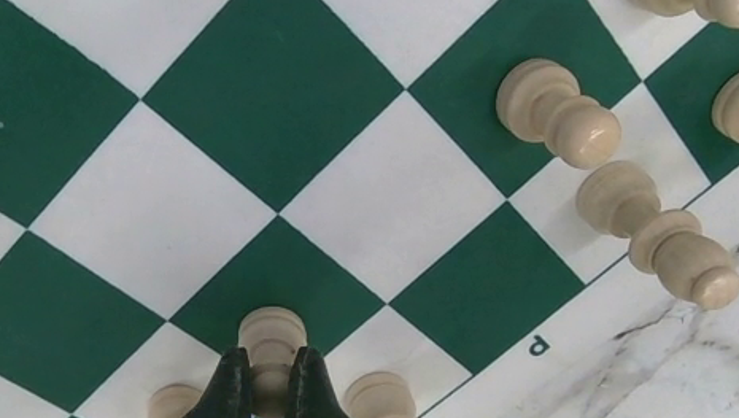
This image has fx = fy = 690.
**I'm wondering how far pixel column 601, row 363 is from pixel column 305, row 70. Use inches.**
4.7

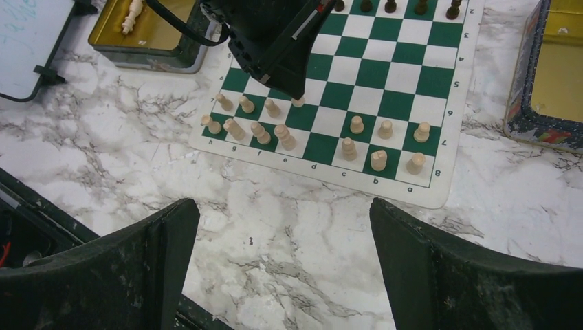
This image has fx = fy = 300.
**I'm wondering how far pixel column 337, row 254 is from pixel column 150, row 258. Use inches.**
10.0

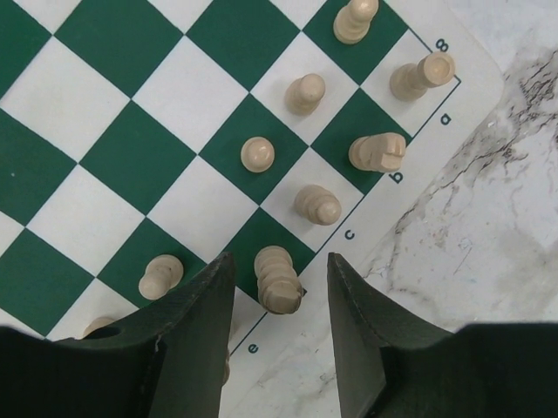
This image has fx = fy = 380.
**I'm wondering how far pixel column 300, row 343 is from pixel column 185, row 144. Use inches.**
4.5

